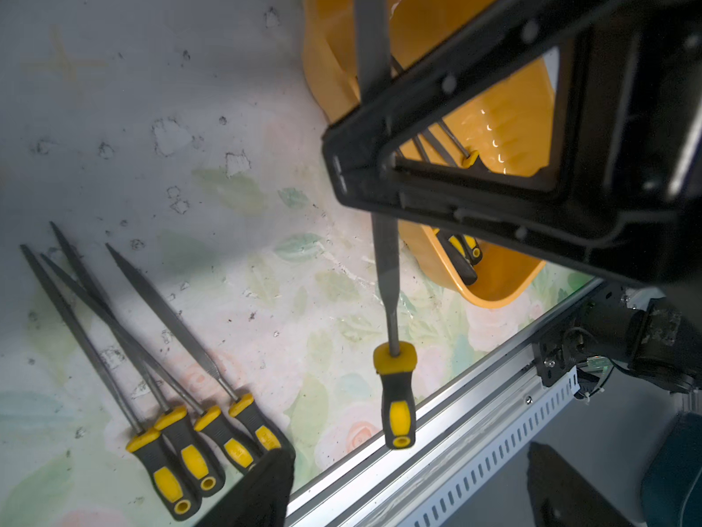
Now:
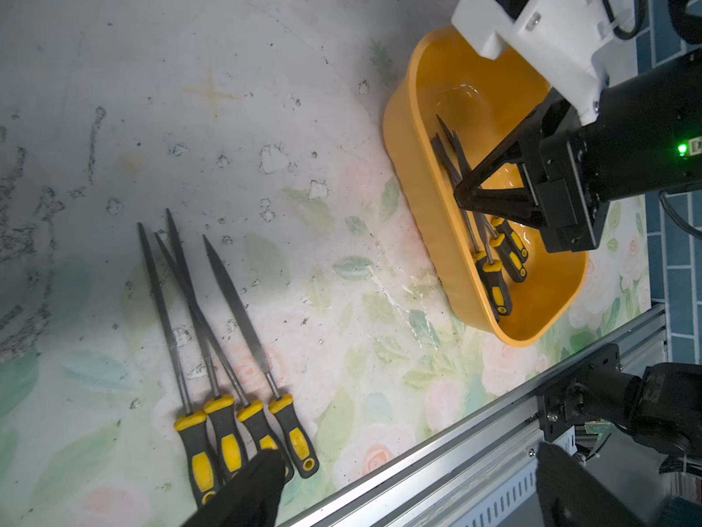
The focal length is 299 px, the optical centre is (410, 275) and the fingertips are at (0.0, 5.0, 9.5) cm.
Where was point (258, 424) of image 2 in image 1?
[219, 430]
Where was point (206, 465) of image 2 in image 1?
[170, 477]
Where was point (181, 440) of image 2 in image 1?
[138, 459]
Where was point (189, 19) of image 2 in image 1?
out of view
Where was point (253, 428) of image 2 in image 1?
[215, 435]
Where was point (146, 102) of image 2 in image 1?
out of view
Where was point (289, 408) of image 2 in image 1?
[250, 407]
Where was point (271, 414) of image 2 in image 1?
[232, 417]
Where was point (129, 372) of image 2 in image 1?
[63, 404]
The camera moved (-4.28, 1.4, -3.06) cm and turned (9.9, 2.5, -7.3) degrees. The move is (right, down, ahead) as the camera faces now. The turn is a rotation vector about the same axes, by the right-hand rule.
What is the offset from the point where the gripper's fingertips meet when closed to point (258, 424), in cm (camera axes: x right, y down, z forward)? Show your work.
In image 1: (219, 430)
Lens distortion: small
With the camera's turn undone = (219, 430) rotated by (-9.9, -2.5, 7.3) degrees = (153, 478)
Shift in x = 153 − 258 = -105 px
Pixels from centre = 153 − 410 = -257 px
Depth = (focal length × move right − pixels from centre × move ahead) ÷ shift = (299 × (-4.28) − (-257) × (-3.06)) ÷ (-105) = (-1279.72 − 786.42) ÷ (-105) = -2066.14 ÷ (-105) = 19.7 cm
Right of the camera ≈ -10.0 cm
Down from the camera ≈ 9.2 cm
From the fingertips = (right, down, depth) − fingertips = (-10.0, 9.2, 19.7) − (0.0, 5.0, 9.5) = (-10.0, 4.2, 10.2) cm
Between the fingers? no
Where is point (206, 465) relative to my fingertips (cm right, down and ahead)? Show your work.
In image 1: (170, 477)
Lens distortion: small
With the camera's turn undone = (170, 477) rotated by (-9.9, -2.5, 7.3) degrees = (78, 533)
Shift in x = 78 − 206 = -128 px
Pixels from centre = 78 − 410 = -332 px
Depth = (focal length × move right − pixels from centre × move ahead) ÷ shift = (299 × (-4.28) − (-332) × (-3.06)) ÷ (-128) = (-1279.72 − 1015.92) ÷ (-128) = -2295.64 ÷ (-128) = 17.9 cm
Right of the camera ≈ -12.2 cm
Down from the camera ≈ 10.6 cm
From the fingertips = (right, down, depth) − fingertips = (-12.2, 10.6, 17.9) − (0.0, 5.0, 9.5) = (-12.2, 5.6, 8.4) cm
Between the fingers? no
